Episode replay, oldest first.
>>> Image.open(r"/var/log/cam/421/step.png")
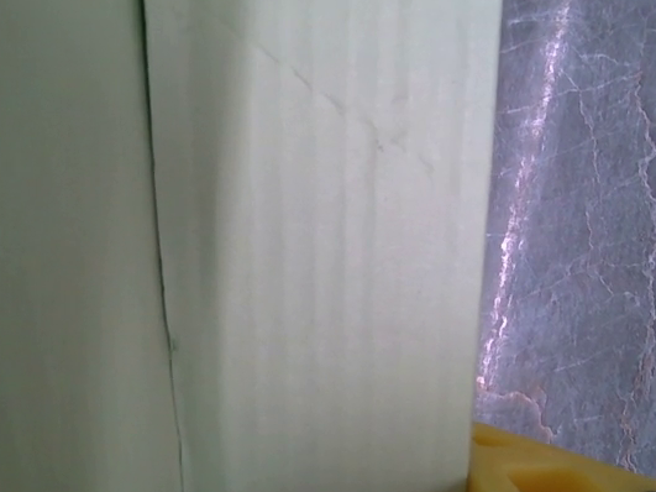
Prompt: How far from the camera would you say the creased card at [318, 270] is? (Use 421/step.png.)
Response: roughly 5.8 cm

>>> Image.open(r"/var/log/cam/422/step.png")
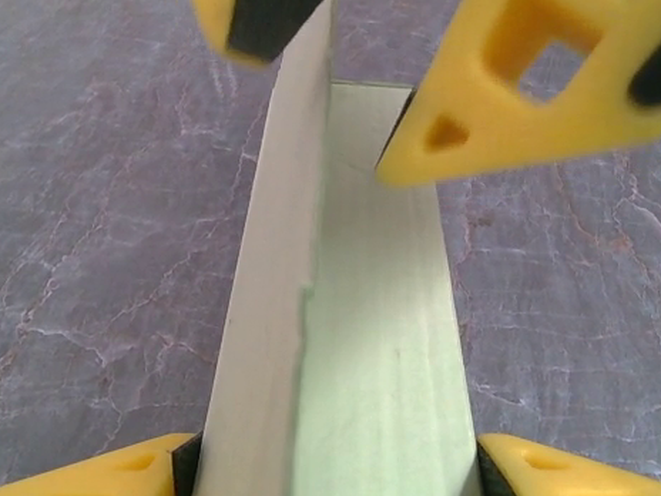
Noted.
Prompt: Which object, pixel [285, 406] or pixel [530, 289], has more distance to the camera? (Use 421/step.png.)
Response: pixel [530, 289]

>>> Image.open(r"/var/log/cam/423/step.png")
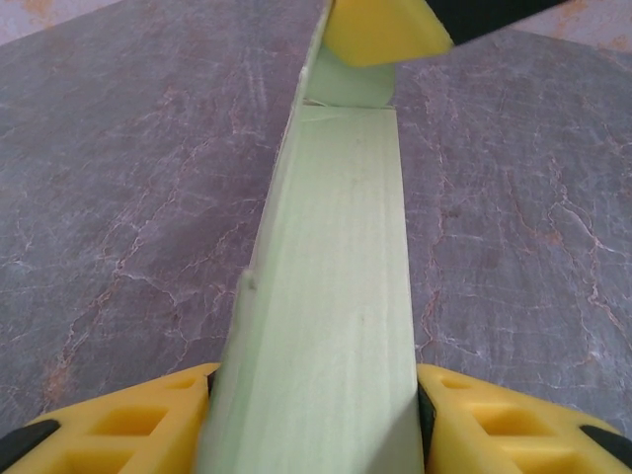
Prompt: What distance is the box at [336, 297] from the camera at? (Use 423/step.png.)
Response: roughly 8.8 cm

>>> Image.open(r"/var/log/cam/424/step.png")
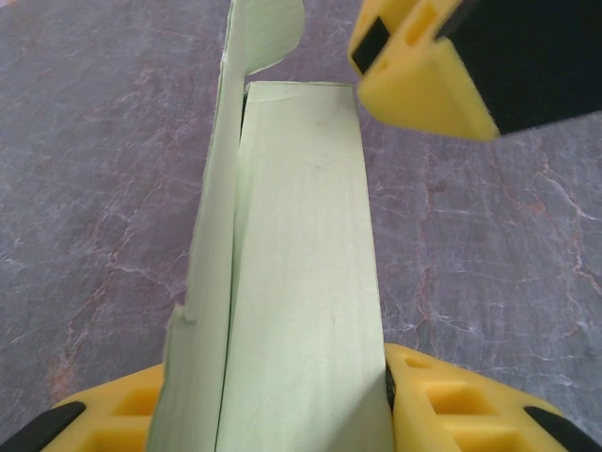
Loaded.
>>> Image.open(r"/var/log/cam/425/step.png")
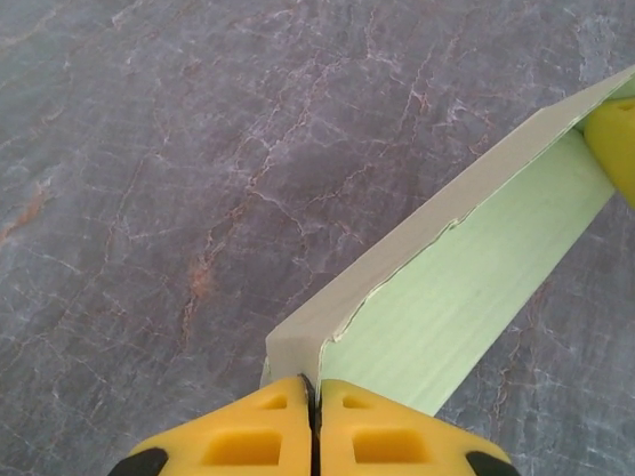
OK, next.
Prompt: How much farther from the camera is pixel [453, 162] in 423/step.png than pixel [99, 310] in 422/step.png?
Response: 6.0 cm

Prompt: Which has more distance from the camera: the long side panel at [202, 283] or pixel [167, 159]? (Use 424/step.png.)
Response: pixel [167, 159]

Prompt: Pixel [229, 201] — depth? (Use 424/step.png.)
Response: roughly 9.4 cm

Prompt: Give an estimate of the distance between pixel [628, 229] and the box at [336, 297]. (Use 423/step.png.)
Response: roughly 26.0 cm

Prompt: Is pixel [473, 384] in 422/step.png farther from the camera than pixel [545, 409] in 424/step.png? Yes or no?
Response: yes

